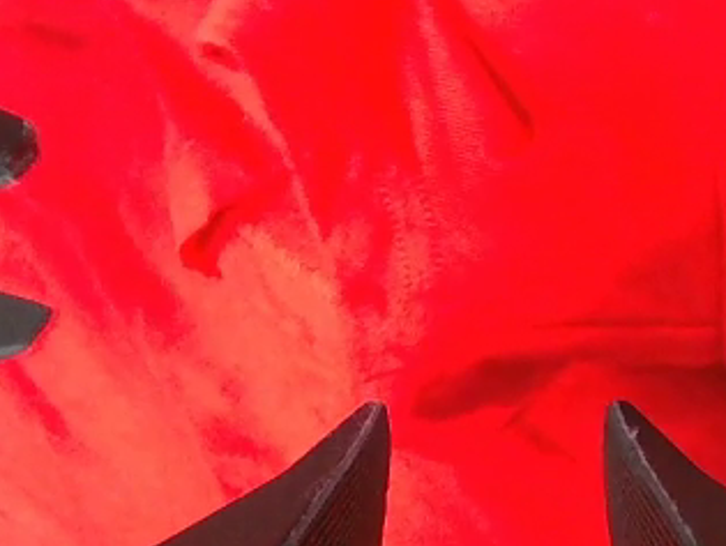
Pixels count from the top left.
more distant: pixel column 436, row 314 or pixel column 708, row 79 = pixel column 436, row 314
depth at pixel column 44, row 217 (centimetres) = 29.1
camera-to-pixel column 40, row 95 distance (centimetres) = 27.5
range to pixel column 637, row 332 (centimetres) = 14.6
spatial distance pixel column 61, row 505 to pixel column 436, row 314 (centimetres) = 23.3
